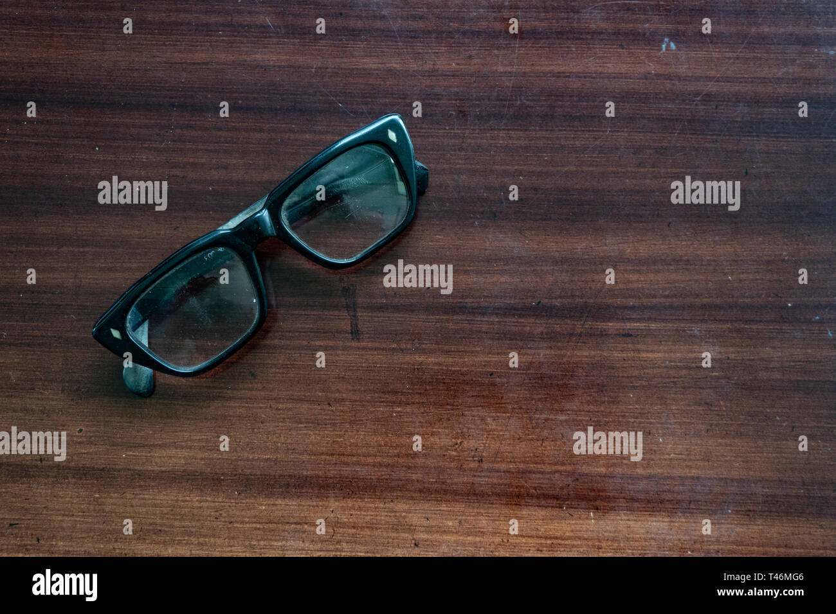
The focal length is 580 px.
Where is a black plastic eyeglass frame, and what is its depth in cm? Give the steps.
Location: (258, 232)
Edges: (110, 350), (411, 142)
Span in pixels = sqrt((411 - 110)^2 + (350 - 142)^2) = 366 px
Actual span ≈ 13.5 cm
Distance from the camera = focal length * actual span / span in pixels = 580 * 13.5 / 366 = 21.4 cm
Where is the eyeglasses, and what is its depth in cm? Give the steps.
Location: (228, 264)
Edges: (118, 355), (411, 149)
Span in pixels = sqrt((411 - 118)^2 + (355 - 149)^2) = 358 px
Actual span ≈ 13.5 cm
Distance from the camera = focal length * actual span / span in pixels = 580 * 13.5 / 358 = 21.9 cm
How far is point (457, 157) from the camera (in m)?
0.223
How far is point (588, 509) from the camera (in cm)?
22.5
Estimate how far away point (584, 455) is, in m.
0.224
